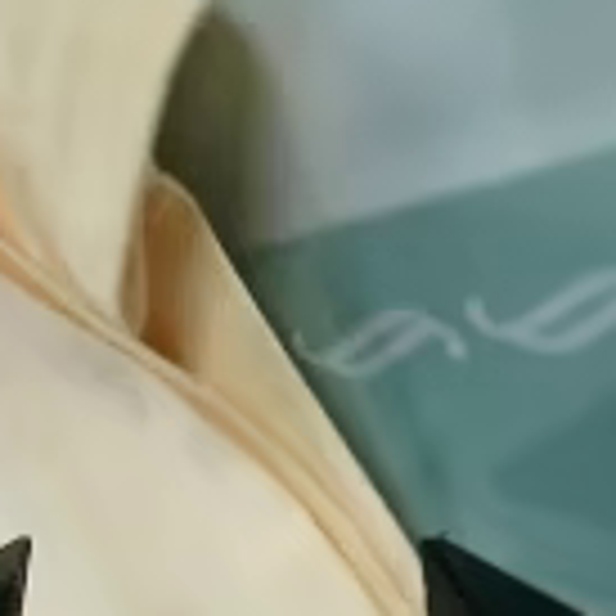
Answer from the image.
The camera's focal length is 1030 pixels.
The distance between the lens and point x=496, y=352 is 164 millimeters.
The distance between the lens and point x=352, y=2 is 157 millimeters.
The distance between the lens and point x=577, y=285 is 152 millimeters.
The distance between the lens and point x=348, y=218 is 172 millimeters.
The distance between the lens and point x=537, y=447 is 165 millimeters.
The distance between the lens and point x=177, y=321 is 200 millimeters.
